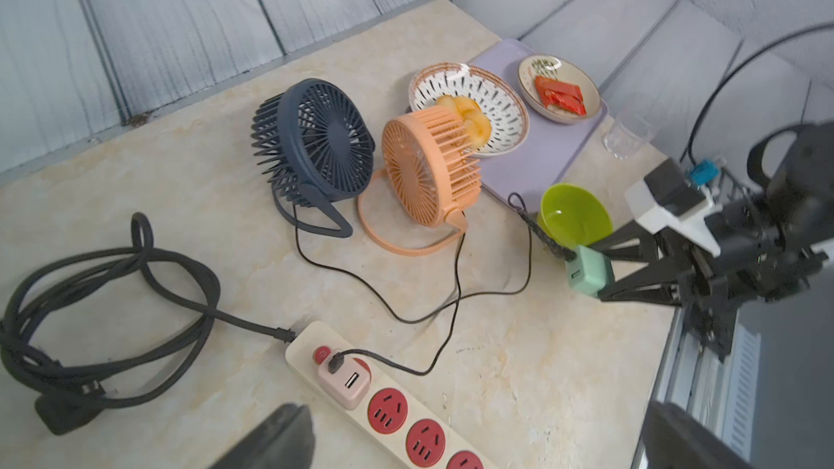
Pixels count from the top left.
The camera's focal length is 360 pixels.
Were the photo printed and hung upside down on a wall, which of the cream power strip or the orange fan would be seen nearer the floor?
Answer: The orange fan
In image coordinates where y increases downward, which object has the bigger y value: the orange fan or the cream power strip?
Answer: The cream power strip
